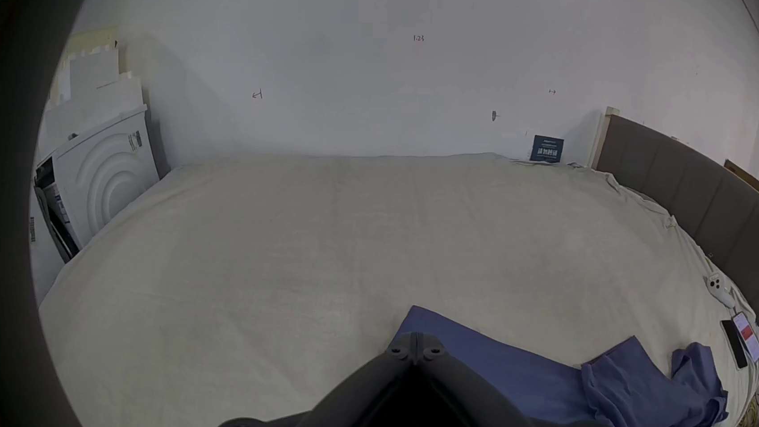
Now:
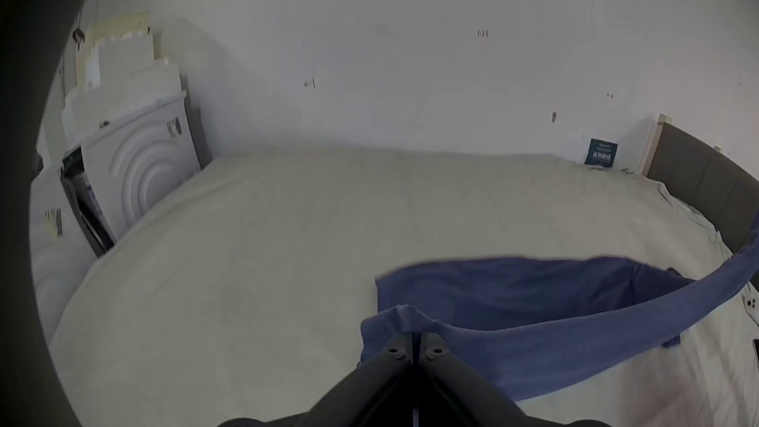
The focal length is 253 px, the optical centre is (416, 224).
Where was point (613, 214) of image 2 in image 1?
[549, 204]
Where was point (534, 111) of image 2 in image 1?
[473, 111]
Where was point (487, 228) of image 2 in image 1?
[406, 221]
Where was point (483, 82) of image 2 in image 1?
[421, 86]
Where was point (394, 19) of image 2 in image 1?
[334, 30]
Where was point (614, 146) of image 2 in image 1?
[560, 142]
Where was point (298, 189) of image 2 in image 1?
[238, 194]
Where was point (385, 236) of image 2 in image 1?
[306, 232]
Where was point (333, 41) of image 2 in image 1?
[279, 54]
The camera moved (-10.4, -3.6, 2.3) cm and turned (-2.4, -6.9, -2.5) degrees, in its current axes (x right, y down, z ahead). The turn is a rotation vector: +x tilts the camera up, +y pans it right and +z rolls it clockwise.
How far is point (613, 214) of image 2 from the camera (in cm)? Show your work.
Same point in image 1: (549, 204)
Lens distortion: too large to triangulate
Depth by eye: about 59.0 cm
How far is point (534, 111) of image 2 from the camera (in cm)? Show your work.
Same point in image 1: (473, 111)
Lens distortion: too large to triangulate
Depth by eye: about 88.5 cm
